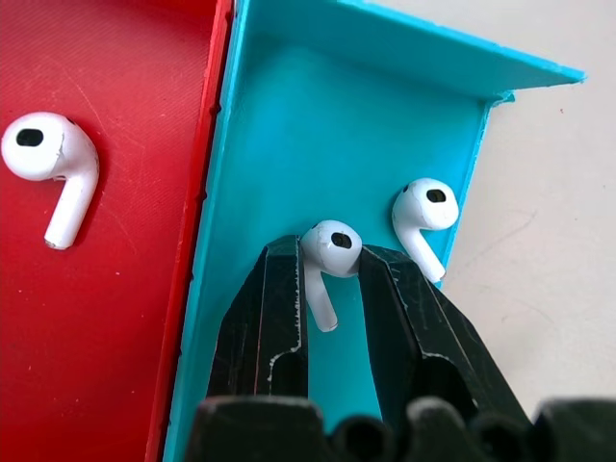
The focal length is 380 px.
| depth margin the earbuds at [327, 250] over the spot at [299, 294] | 3 centimeters |
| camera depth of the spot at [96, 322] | 11 centimeters |
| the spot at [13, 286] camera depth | 10 centimeters |
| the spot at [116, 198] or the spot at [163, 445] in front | the spot at [163, 445] |
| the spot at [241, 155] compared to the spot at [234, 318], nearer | the spot at [234, 318] |
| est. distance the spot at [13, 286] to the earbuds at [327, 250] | 9 centimeters |
